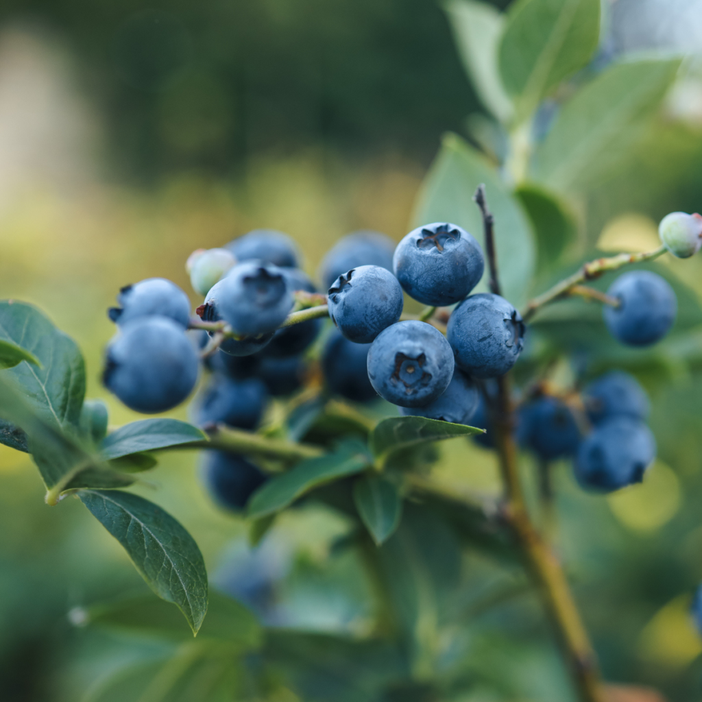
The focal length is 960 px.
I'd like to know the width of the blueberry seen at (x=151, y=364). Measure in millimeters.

It's about 15 millimeters across.

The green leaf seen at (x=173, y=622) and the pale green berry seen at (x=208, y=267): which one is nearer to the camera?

The nearer one is the pale green berry.

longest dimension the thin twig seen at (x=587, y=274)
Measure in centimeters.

Maybe 2.9 centimeters.

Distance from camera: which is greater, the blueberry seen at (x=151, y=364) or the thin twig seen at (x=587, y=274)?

The thin twig is farther.

